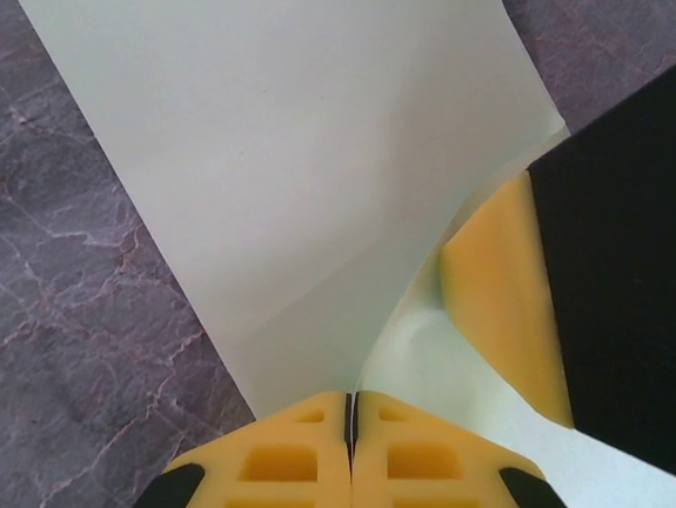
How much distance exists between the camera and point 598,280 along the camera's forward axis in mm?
56

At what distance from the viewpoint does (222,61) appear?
0.096 meters

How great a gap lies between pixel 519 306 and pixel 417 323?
0.035m

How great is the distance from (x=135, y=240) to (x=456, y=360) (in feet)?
0.234

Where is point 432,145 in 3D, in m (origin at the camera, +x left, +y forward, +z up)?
(-0.021, 0.103, 0.024)

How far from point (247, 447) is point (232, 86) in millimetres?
69

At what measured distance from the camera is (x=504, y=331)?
7.2 cm

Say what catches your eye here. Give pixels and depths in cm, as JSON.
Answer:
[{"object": "raised sheet", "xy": [290, 139], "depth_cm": 9.7}]

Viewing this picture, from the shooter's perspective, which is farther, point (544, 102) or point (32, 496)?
point (544, 102)

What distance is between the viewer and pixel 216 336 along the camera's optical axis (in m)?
0.093

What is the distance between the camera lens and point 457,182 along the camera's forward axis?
0.104m

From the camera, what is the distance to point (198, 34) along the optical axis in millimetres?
95

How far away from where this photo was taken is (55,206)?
0.089 metres

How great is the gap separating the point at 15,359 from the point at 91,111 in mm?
49

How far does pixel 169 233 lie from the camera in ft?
0.302

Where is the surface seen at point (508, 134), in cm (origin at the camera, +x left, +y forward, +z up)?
(-4.0, 10.7, 2.8)
